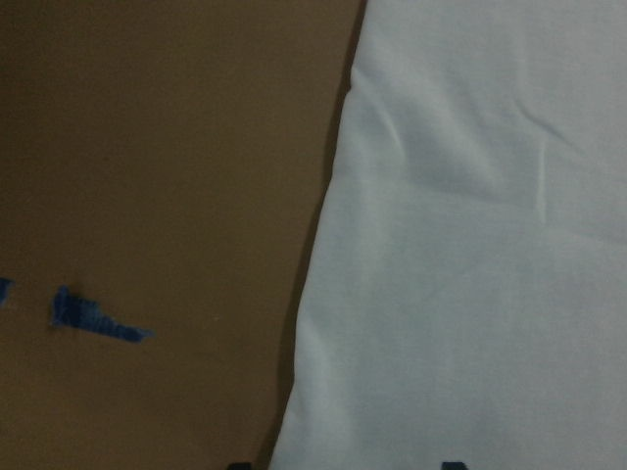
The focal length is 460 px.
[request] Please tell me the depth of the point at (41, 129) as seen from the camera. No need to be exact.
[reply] ~16 cm
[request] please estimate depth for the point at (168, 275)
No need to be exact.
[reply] ~16 cm
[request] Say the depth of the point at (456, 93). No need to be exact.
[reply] ~17 cm
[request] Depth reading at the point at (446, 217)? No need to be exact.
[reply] ~17 cm
